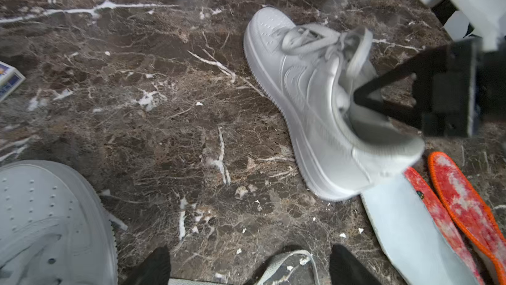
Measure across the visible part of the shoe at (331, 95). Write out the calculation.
Real span ≈ 19.0 cm
Endpoints: (298, 26), (374, 184)
Span in the image = √((374 - 298)² + (184 - 26)²) = 175 px
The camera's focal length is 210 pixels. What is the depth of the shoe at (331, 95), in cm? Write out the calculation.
Distance = focal length × real span / span in the image = 210 × 19.0 / 175 = 22.8 cm
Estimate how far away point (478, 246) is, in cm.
28.3
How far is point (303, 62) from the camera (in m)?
0.238
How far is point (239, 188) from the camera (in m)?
0.251
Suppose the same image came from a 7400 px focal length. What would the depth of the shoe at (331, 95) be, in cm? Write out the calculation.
Distance = focal length × real span / span in the image = 7400 × 19.0 / 175 = 803.4 cm
